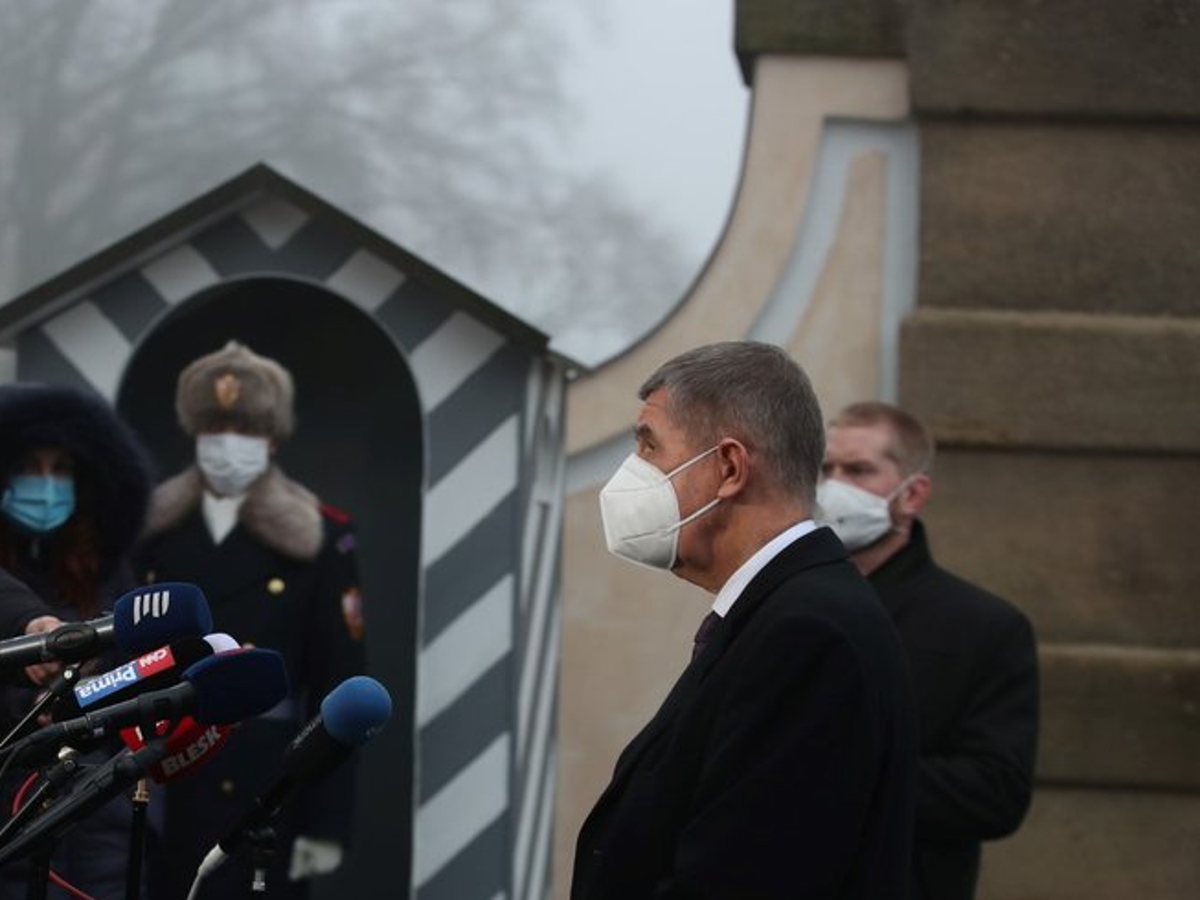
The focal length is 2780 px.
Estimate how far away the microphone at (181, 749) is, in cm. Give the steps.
Edges: (128, 748), (230, 728)
Actual size parallel to the image plane: about 12.9 cm
Apparent size = sqrt((230 - 128)^2 + (748 - 728)^2) = 104 px
Depth = focal length * actual size / apparent size = 2780 * 12.9 / 104 = 344.8 cm
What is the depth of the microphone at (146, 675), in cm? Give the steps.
Edges: (69, 704), (235, 639)
Actual size parallel to the image plane: about 21.7 cm
Apparent size = sqrt((235 - 69)^2 + (704 - 639)^2) = 178 px
Depth = focal length * actual size / apparent size = 2780 * 21.7 / 178 = 338.9 cm
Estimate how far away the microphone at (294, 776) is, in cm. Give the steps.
Edges: (212, 849), (382, 685)
Actual size parallel to the image plane: about 31.8 cm
Apparent size = sqrt((382 - 212)^2 + (849 - 685)^2) = 236 px
Depth = focal length * actual size / apparent size = 2780 * 31.8 / 236 = 374.6 cm
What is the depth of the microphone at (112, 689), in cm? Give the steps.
Edges: (52, 717), (283, 664)
Actual size parallel to the image plane: about 28.5 cm
Apparent size = sqrt((283 - 52)^2 + (717 - 664)^2) = 237 px
Depth = focal length * actual size / apparent size = 2780 * 28.5 / 237 = 334.3 cm
